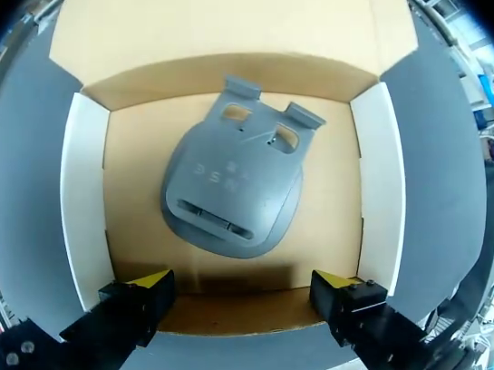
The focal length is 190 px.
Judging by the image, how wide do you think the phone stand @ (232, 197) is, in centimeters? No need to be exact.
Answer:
Something like 8 centimeters.
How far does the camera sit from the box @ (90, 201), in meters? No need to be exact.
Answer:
0.10 meters from the camera.
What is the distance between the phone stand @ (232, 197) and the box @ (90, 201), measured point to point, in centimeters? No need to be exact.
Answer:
Somewhere around 10 centimeters.
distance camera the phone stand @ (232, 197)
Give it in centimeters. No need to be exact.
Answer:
The depth is 10 centimeters.
